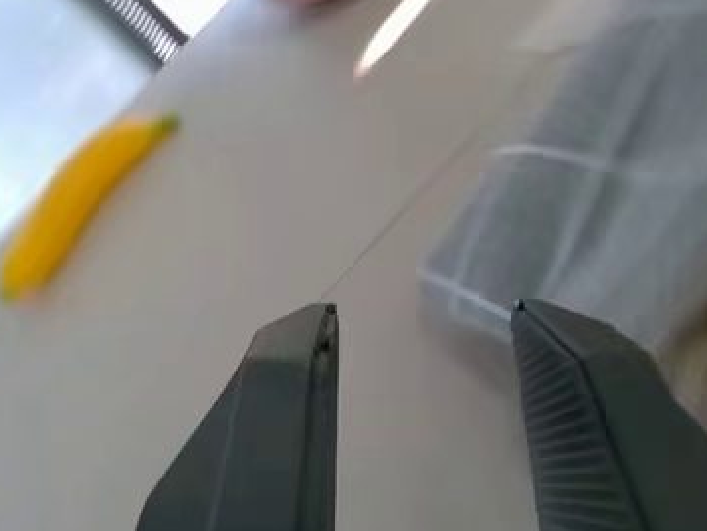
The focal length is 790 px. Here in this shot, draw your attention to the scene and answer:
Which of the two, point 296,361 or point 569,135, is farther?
point 569,135

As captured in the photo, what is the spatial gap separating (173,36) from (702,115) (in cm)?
74.9

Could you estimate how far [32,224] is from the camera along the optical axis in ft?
1.584

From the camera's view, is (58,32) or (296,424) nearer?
(296,424)

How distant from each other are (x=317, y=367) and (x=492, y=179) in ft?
0.527

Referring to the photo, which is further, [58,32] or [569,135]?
[58,32]

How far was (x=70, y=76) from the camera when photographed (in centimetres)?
82.1

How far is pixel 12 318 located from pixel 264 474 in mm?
453

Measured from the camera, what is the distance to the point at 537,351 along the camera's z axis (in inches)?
3.49

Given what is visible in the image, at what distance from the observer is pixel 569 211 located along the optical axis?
0.644ft

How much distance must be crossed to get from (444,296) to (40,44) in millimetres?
717

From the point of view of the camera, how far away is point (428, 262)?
24.1 centimetres

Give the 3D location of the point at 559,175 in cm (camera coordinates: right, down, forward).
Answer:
(5.4, -2.4, 20.7)

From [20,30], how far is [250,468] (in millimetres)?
846

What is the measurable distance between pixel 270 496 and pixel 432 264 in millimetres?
177

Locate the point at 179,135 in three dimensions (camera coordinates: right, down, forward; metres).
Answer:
(-0.106, -0.079, 0.477)

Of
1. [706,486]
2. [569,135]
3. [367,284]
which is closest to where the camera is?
[706,486]

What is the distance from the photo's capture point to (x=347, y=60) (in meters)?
0.385

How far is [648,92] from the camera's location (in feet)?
0.644

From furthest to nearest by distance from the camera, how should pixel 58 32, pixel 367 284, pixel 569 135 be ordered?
pixel 58 32 > pixel 367 284 > pixel 569 135

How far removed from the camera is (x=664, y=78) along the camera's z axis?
0.194 m

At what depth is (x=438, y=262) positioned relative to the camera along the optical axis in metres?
0.234

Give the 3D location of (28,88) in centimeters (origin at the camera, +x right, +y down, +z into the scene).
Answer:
(-33.6, -18.4, 81.0)
